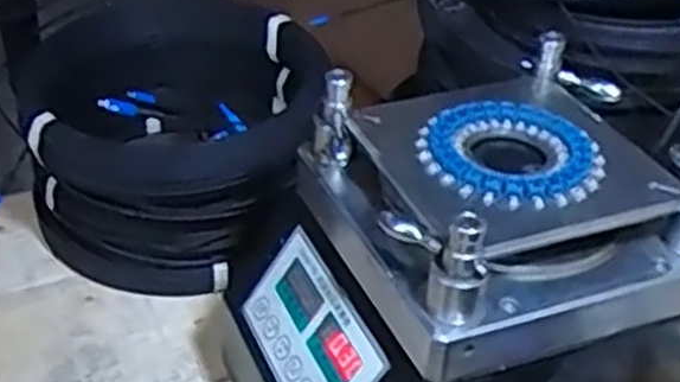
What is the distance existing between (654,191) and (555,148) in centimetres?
6.9

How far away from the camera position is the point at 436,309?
528 mm

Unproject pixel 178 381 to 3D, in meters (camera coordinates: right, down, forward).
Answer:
(-0.143, 0.169, 0.781)

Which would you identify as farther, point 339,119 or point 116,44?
point 116,44

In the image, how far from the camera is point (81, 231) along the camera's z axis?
862 mm

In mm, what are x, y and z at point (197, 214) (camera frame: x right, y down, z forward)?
(-128, 21, 794)

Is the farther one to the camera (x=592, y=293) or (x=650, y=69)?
(x=650, y=69)

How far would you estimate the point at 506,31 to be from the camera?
0.890 m

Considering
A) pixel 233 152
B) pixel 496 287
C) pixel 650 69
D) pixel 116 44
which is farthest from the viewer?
pixel 116 44

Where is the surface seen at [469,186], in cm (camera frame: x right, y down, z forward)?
(8.1, -0.2, 57.2)

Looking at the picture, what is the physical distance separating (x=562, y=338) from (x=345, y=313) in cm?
13.9

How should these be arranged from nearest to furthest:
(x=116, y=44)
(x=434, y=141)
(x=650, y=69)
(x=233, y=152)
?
(x=434, y=141)
(x=233, y=152)
(x=650, y=69)
(x=116, y=44)

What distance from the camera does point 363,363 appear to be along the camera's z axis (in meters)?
0.585

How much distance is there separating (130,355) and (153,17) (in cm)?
36.6

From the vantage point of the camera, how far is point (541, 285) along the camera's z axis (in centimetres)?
55.7

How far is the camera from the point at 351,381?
58.4 centimetres

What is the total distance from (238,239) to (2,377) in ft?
0.806

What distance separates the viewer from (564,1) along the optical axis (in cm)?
84.2

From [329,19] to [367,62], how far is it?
0.121m

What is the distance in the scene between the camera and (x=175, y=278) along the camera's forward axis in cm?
86.1

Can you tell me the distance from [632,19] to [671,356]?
0.980ft

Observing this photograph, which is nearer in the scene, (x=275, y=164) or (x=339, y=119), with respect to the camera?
(x=339, y=119)

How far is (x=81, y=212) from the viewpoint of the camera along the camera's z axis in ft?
2.782
